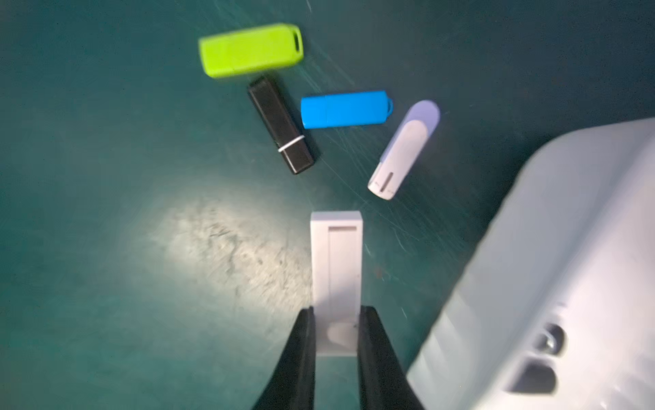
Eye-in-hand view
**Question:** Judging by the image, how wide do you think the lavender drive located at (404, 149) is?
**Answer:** 0.8 inches

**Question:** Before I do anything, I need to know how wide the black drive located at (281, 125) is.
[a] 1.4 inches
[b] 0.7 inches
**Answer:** b

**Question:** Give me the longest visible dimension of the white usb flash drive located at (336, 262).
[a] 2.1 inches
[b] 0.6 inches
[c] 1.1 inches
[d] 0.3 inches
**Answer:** a

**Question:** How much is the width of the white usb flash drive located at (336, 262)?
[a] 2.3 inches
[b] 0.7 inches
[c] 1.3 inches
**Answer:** b

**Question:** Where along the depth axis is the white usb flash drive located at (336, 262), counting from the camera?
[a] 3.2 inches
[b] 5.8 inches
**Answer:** a

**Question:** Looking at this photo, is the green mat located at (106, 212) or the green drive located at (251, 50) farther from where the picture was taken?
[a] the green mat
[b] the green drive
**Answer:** a

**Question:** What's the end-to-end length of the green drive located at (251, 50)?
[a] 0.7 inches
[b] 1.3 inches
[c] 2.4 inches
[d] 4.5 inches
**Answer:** c

